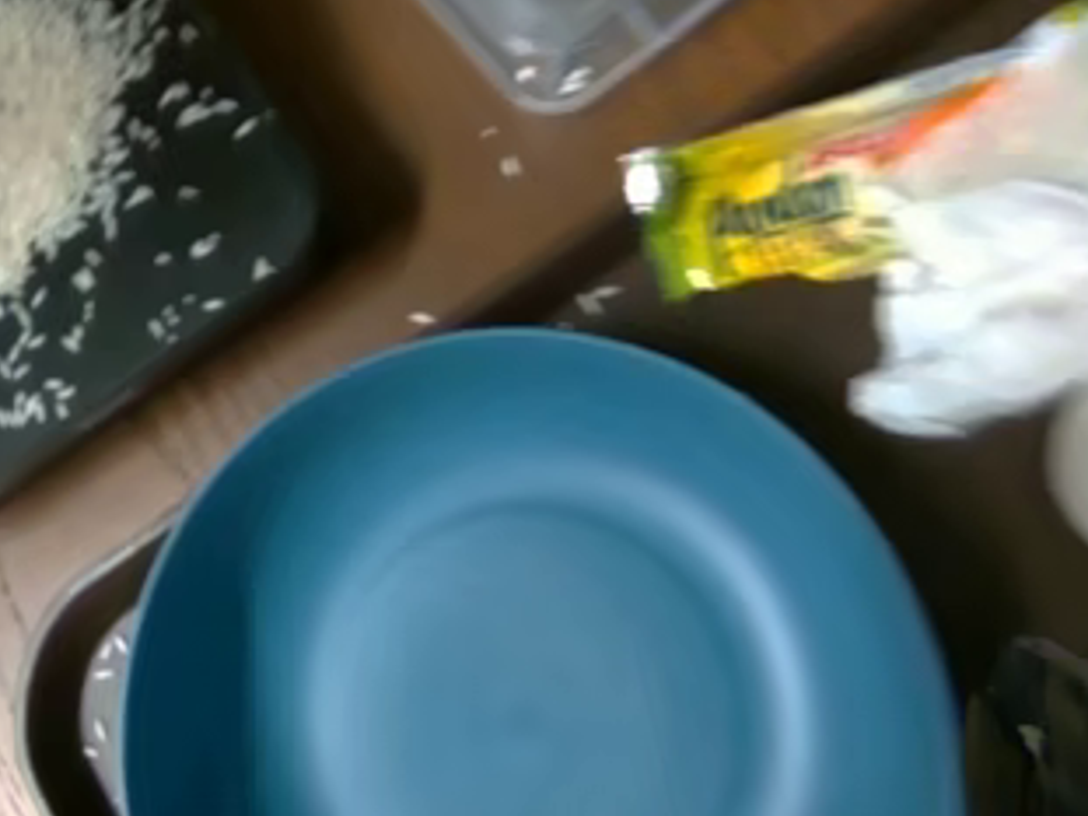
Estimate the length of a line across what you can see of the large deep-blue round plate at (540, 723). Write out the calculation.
Actual size ≈ 19.8 cm
Edge pixels: (138, 647), (932, 647)
Apparent size = 932 − 138 = 794 px
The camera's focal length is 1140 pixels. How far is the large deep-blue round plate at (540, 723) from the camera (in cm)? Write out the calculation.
Distance from the camera = focal length × actual size / apparent size = 1140 × 19.8 / 794 = 28.4 cm
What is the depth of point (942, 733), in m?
0.253
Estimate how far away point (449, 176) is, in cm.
35.4
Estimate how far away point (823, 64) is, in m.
0.333
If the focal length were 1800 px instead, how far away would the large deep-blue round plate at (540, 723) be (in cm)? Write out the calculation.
Distance from the camera = focal length × actual size / apparent size = 1800 × 19.8 / 794 = 44.9 cm
